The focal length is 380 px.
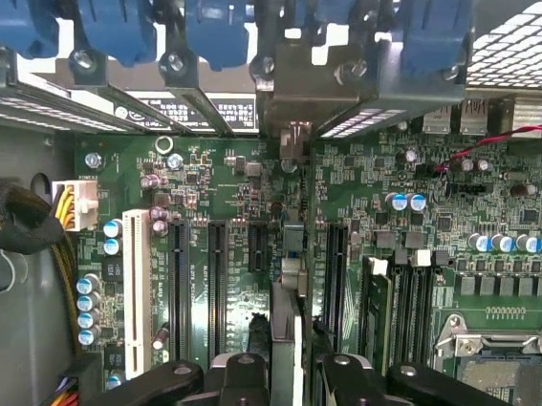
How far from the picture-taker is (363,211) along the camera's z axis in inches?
7.72

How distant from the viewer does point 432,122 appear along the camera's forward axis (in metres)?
0.178

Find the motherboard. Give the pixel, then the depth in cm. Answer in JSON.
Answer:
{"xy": [499, 210], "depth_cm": 19.8}

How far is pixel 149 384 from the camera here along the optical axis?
9.1 cm

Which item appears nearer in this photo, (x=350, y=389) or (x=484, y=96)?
(x=350, y=389)

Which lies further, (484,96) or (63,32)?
(484,96)

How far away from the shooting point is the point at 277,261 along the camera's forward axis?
197 millimetres

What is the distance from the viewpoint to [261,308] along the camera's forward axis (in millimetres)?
199

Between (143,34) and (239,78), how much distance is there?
2.3 cm

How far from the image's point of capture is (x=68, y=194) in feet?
0.553

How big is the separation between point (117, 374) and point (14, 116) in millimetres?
139

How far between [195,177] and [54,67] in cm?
11.0

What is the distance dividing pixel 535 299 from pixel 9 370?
25.9 cm

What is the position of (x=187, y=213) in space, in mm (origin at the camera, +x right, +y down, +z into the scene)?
(-43, 6, 194)

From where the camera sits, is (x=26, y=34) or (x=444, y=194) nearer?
(x=26, y=34)

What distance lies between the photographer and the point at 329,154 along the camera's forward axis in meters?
0.194

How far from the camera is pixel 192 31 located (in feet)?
0.237

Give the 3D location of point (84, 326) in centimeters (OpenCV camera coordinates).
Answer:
(-9.5, 6.3, 18.9)
